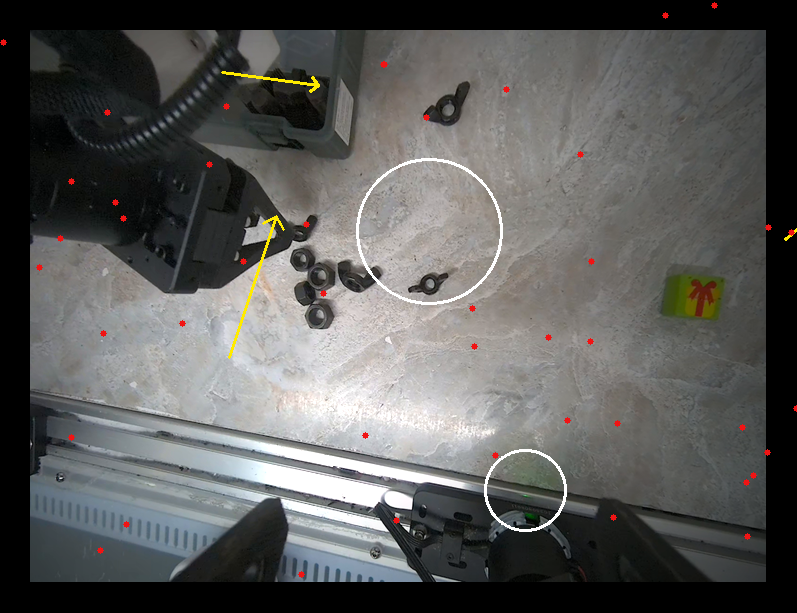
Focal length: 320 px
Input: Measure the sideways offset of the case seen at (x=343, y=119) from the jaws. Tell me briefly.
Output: Something like 0.081 meters left.
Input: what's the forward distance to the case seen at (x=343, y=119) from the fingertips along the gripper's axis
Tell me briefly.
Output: Around 0.233 meters to go.
